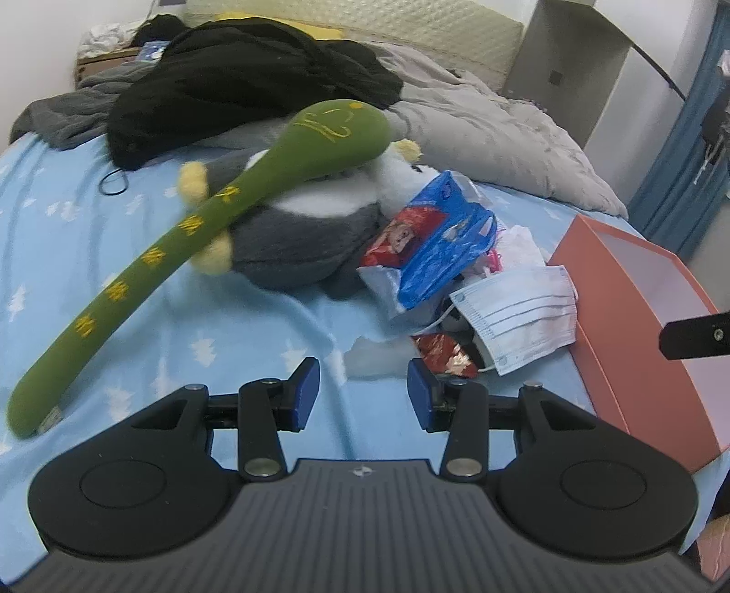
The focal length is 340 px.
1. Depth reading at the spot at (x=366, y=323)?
About 315 millimetres.
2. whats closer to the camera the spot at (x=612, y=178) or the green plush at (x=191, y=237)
The green plush at (x=191, y=237).
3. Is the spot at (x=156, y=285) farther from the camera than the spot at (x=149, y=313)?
No.
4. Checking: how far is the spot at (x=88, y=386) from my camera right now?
About 188 millimetres.
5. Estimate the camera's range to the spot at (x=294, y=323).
About 287 millimetres.
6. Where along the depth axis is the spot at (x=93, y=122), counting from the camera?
About 454 millimetres.
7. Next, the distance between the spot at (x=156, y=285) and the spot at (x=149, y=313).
About 55 millimetres.
